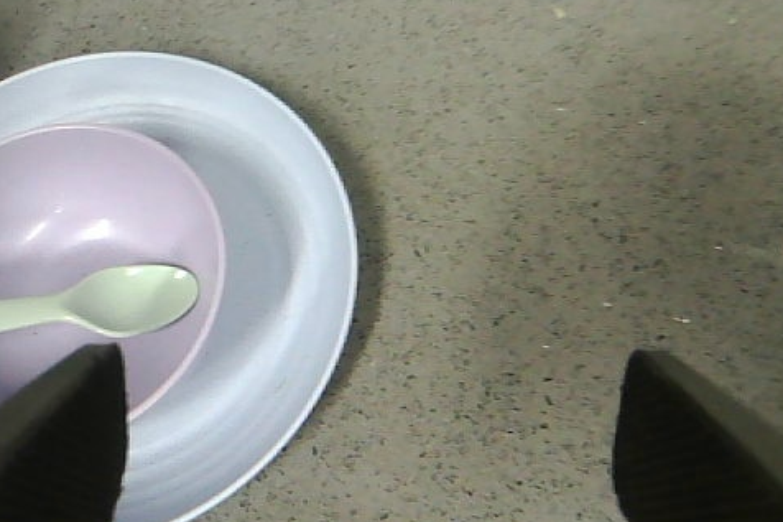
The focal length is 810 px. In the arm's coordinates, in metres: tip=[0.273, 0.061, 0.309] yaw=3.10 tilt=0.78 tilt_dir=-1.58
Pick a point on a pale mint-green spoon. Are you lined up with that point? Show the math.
Pale mint-green spoon: at (137, 298)
Spot straight below the gripper: (381, 503)
Error right in the picture ≈ -0.106 m
Error up in the picture ≈ 0.082 m
Picture right, in the arm's axes = (cos(yaw), sin(yaw)) = (cos(3.10), sin(3.10)) = (-0.999, 0.042)
Picture up, in the arm's axes = (-sin(yaw), cos(yaw)) = (-0.042, -0.999)
Move = error right × picture right + error up × picture up = -0.106 × (-0.999, 0.042) + 0.082 × (-0.042, -0.999) = (0.102, -0.086) m
Target = tip + move = (0.273, 0.061) + (0.102, -0.086) = (0.375, -0.025) m
Length of the move = √(0.102² + (-0.086)²) = 0.133 m
Lined up (within 0.02 m)? 0.133 ≥ 0.02, so no
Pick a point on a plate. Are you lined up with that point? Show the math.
Plate: at (254, 386)
Spot straight below the gripper: (381, 503)
Error right in the picture ≈ -0.054 m
Error up in the picture ≈ 0.045 m
Picture right, in the arm's axes = (cos(yaw), sin(yaw)) = (cos(3.10), sin(3.10)) = (-0.999, 0.042)
Picture up, in the arm's axes = (-sin(yaw), cos(yaw)) = (-0.042, -0.999)
Move = error right × picture right + error up × picture up = -0.054 × (-0.999, 0.042) + 0.045 × (-0.042, -0.999) = (0.052, -0.047) m
Target = tip + move = (0.273, 0.061) + (0.052, -0.047) = (0.325, 0.014) m
Length of the move = √(0.052² + (-0.047)²) = 0.070 m
Lined up (within 0.02 m)? 0.070 ≥ 0.02, so no
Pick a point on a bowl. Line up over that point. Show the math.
Bowl: at (63, 203)
Spot straight below the gripper: (381, 503)
Error right in the picture ≈ -0.145 m
Error up in the picture ≈ 0.127 m
Picture right, in the arm's axes = (cos(yaw), sin(yaw)) = (cos(3.10), sin(3.10)) = (-0.999, 0.042)
Picture up, in the arm's axes = (-sin(yaw), cos(yaw)) = (-0.042, -0.999)
Move = error right × picture right + error up × picture up = -0.145 × (-0.999, 0.042) + 0.127 × (-0.042, -0.999) = (0.140, -0.133) m
Target = tip + move = (0.273, 0.061) + (0.140, -0.133) = (0.413, -0.072) m
Length of the move = √(0.140² + (-0.133)²) = 0.193 m
Lined up to begin with (within 0.02 m)? 0.193 ≥ 0.02, so no
